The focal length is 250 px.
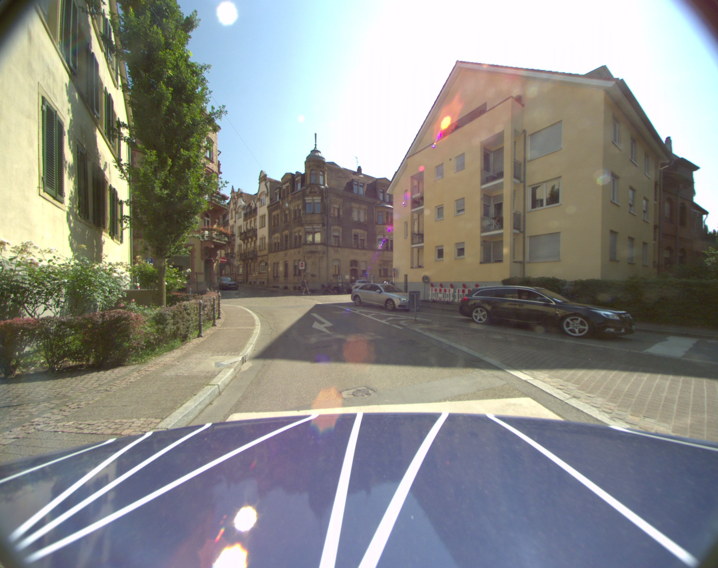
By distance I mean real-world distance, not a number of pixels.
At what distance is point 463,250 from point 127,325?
63.3 feet

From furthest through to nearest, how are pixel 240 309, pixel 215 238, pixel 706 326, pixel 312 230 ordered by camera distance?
pixel 312 230, pixel 215 238, pixel 240 309, pixel 706 326

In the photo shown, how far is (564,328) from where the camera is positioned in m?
7.09

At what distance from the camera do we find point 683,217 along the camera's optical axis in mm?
20110

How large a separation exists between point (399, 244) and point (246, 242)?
31371 mm

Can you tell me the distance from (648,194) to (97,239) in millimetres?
28561

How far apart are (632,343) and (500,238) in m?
9.10

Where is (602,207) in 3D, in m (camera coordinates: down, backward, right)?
(-3.52, -11.28, 10.83)

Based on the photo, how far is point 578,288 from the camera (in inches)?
429

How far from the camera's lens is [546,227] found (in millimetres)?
13058

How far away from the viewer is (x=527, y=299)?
8337 mm

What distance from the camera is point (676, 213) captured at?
19.0 m

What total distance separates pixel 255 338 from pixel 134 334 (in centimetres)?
297

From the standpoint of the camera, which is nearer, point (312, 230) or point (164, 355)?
point (164, 355)

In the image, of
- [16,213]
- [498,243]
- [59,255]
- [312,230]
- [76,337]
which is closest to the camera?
[76,337]

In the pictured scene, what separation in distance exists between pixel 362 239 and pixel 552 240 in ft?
72.5

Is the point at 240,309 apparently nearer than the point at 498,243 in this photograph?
Yes

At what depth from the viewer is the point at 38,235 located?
4.94m

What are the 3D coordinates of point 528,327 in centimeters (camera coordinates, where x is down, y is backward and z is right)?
(128, -805, 536)

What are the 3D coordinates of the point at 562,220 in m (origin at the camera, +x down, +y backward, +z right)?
(-3.26, -12.53, 10.02)

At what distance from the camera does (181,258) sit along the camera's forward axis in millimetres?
9296

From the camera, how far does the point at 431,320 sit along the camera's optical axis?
10945mm

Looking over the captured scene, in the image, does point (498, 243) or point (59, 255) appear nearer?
point (59, 255)
